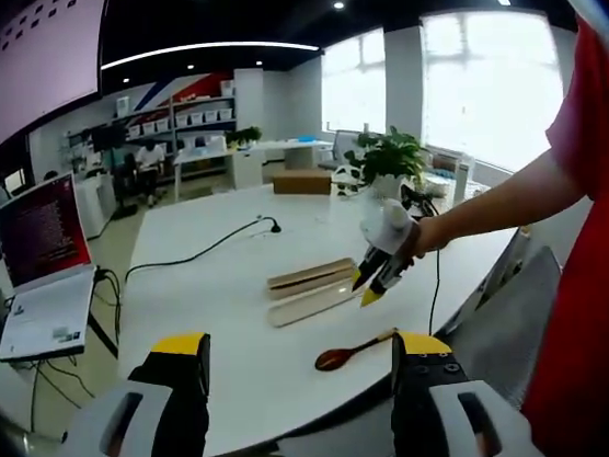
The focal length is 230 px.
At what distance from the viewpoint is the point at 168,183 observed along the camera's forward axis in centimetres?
461.4

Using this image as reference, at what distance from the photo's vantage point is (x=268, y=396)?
11.71 inches

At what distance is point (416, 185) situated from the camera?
3.691 ft

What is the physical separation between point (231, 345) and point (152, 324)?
20.8cm

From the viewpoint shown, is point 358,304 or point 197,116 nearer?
point 358,304

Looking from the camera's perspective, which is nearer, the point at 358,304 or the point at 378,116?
the point at 358,304

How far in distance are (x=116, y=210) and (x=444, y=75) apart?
5.768 meters

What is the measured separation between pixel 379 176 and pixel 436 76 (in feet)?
7.650

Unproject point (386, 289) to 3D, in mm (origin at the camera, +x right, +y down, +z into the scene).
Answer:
(146, 111, 389)

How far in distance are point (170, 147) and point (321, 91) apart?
3.908 metres

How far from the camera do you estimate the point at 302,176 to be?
1.163m

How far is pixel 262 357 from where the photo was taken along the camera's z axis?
36.8 cm

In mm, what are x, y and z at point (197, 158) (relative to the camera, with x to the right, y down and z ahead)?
(-1552, -1011, 2997)

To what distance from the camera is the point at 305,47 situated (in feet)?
12.704

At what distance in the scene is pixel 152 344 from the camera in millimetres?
364

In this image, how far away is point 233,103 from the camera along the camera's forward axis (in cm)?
525.7

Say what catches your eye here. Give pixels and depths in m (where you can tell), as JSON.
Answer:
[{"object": "laptop", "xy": [42, 282]}, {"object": "wooden spoon", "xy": [351, 352], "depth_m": 0.368}, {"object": "black cable", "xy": [203, 251]}, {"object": "white table", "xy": [203, 293], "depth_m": 0.525}, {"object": "cutlery case", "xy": [307, 307], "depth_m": 0.486}, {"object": "potted plant", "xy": [389, 161], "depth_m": 1.060}]

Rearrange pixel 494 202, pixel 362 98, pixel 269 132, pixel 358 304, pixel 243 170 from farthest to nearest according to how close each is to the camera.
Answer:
1. pixel 269 132
2. pixel 362 98
3. pixel 243 170
4. pixel 358 304
5. pixel 494 202
